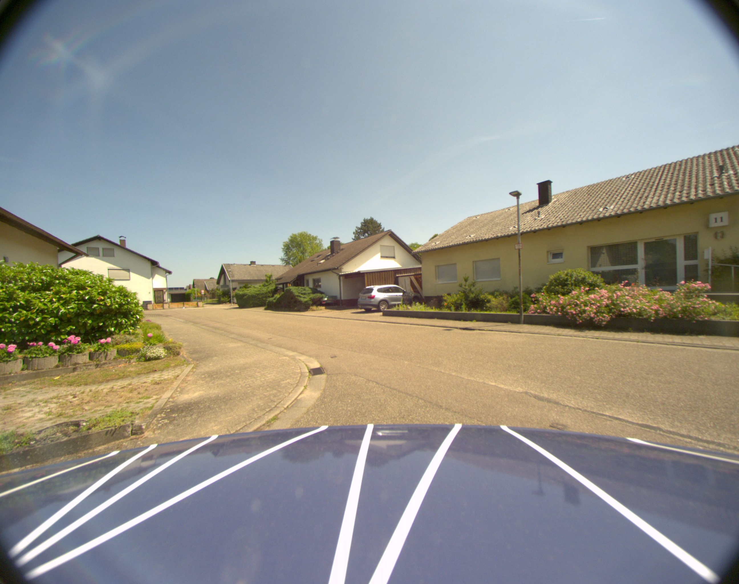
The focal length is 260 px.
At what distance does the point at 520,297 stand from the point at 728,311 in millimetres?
5060

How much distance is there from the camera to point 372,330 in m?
10.4

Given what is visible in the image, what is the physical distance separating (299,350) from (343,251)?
66.2 feet

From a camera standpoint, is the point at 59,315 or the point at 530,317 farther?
the point at 530,317

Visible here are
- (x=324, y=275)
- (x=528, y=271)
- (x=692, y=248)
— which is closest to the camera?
(x=692, y=248)

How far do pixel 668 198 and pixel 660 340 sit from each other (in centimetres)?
641

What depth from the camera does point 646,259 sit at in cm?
1012

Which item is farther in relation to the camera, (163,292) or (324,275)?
(163,292)

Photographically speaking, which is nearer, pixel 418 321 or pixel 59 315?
pixel 59 315

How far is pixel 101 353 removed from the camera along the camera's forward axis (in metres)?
5.45

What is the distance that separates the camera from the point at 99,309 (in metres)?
5.63

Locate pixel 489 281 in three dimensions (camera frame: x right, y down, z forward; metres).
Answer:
(6.72, -0.76, 14.75)

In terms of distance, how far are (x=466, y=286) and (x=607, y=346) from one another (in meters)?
6.99

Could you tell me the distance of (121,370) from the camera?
5.59 metres

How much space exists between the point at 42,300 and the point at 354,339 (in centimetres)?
724

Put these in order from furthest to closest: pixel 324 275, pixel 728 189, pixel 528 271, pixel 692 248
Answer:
pixel 324 275, pixel 528 271, pixel 692 248, pixel 728 189

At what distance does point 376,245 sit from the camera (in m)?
23.7

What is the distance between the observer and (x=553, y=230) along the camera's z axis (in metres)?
12.2

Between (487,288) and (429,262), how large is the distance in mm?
4494

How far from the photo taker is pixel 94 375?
523cm

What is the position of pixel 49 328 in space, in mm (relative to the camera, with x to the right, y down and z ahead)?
(-6242, 653, 5032)

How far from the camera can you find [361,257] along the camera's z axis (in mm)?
23215

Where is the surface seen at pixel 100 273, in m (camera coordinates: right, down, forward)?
(-33.57, -2.61, 32.18)
